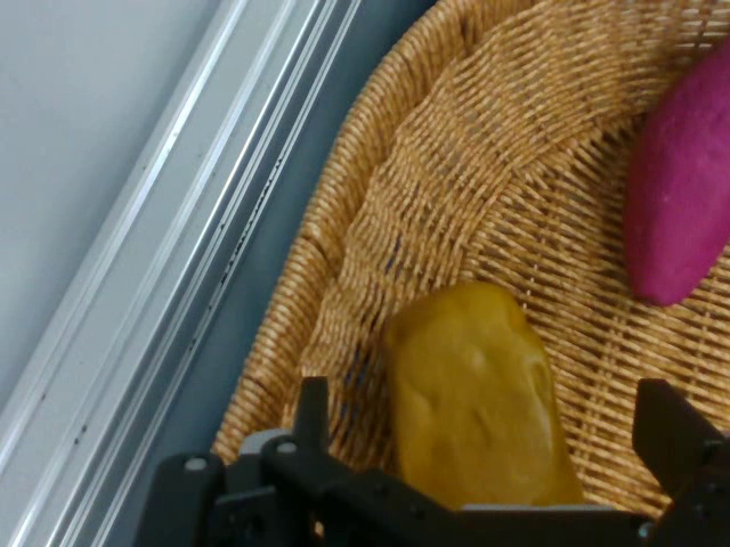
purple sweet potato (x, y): column 684, row 194
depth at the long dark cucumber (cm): long dark cucumber not found
